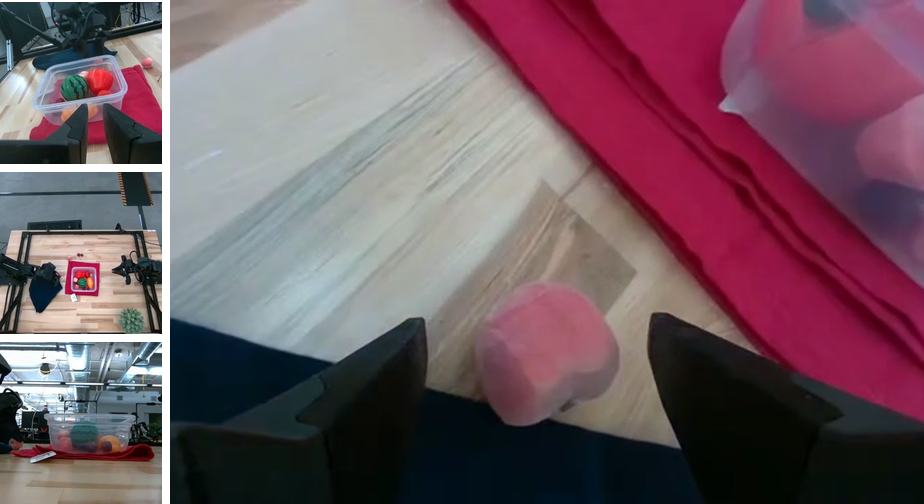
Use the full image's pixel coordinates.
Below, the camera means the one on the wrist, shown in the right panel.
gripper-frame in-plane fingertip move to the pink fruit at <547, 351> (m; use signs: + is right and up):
0.002, 0.000
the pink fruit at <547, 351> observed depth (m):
0.103
